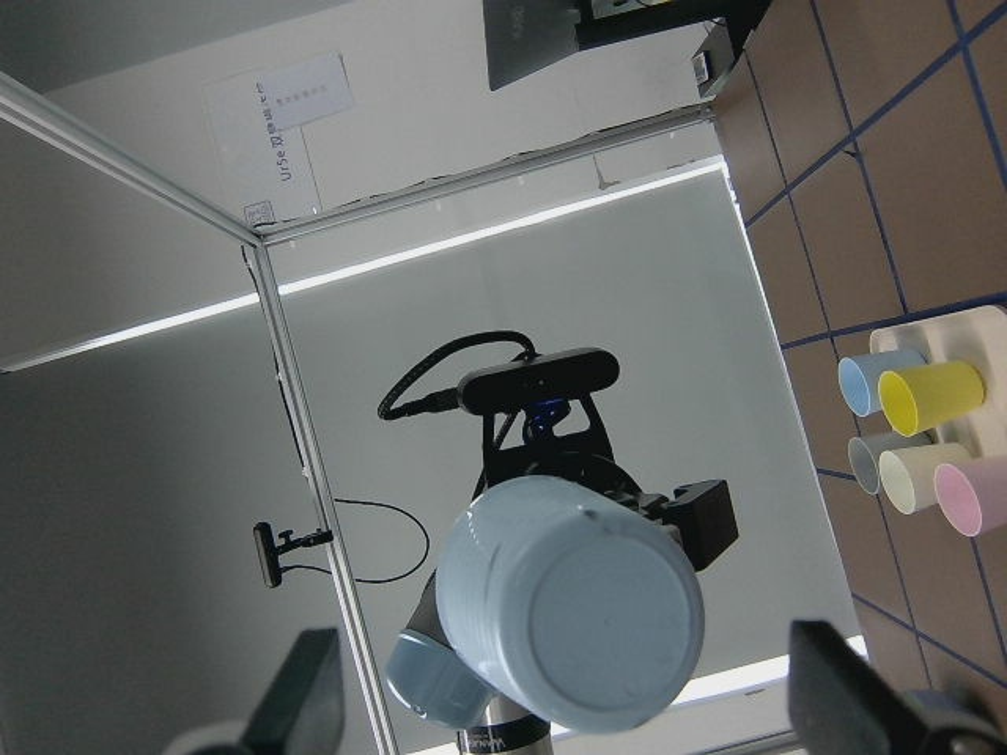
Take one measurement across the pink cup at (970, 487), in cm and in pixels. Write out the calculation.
Real size ≈ 7.5 cm
Opposite edges: (970, 461), (970, 535)
Apparent size = 535 − 461 = 74 px
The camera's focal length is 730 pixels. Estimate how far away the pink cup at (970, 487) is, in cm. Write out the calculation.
Depth = focal length × real size ÷ apparent size = 730 × 7.5 ÷ 74 = 74.0 cm
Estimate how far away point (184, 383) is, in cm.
261.2
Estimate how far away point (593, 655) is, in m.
0.247
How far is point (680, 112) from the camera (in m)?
1.402
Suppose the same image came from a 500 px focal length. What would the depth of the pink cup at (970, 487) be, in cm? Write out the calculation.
Depth = focal length × real size ÷ apparent size = 500 × 7.5 ÷ 74 = 50.7 cm
